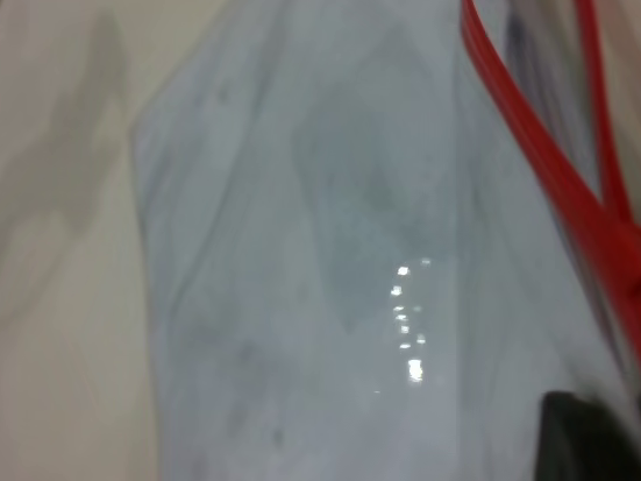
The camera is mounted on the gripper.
In this photo, does the spot at pixel (362,324) lie less than 20in from the point the shot was taken from? Reply YES or NO.
Answer: YES
What's the length of the vector from the spot at pixel (372,42) to the spot at pixel (465,306)? In inches, please. Roughly is fine.
Answer: 5in
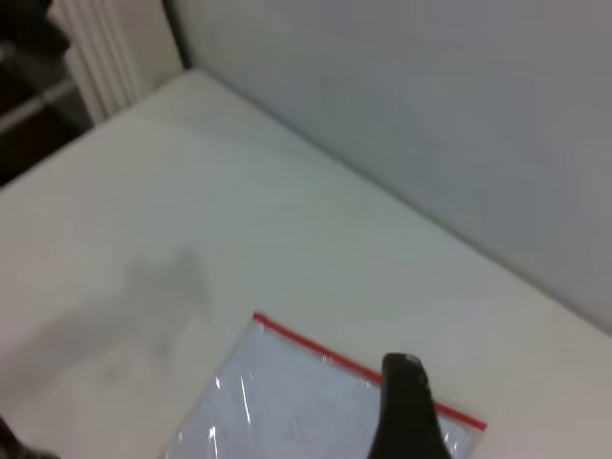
In this photo, does the grey wall @ (429,114) lie less than 10in from the point the shot was taken from? Reply YES or NO.
Answer: NO
What's the length of the vector from the grey wall @ (429,114) to the bag @ (277,401)? In inches, please. Roughly is fine.
Answer: 16in
